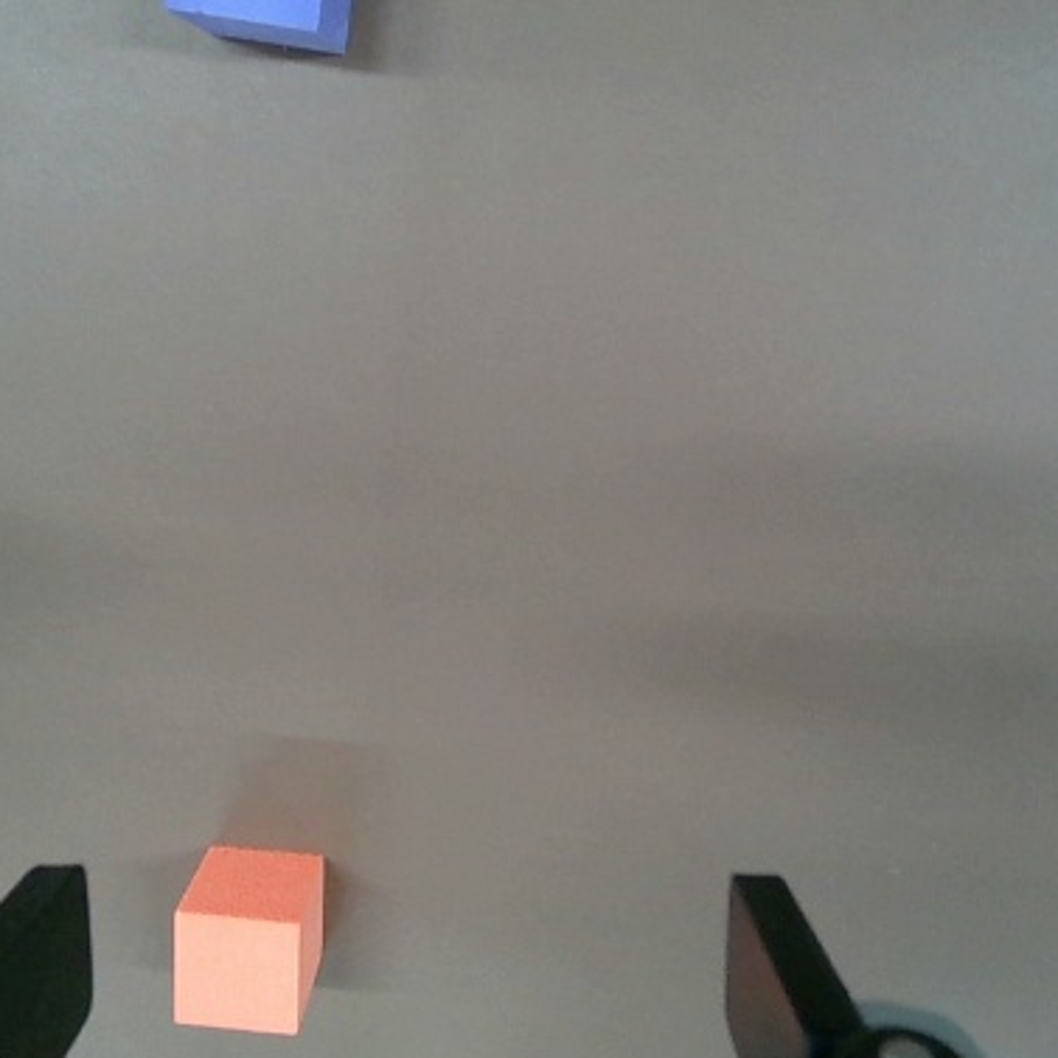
Q: Let's figure out how wide the orange block is. (in mm) Roughly is fine.
A: approx. 72 millimeters
Q: From this vantage point, how far off is the orange block in mm? Roughly is fine.
A: approx. 514 millimeters
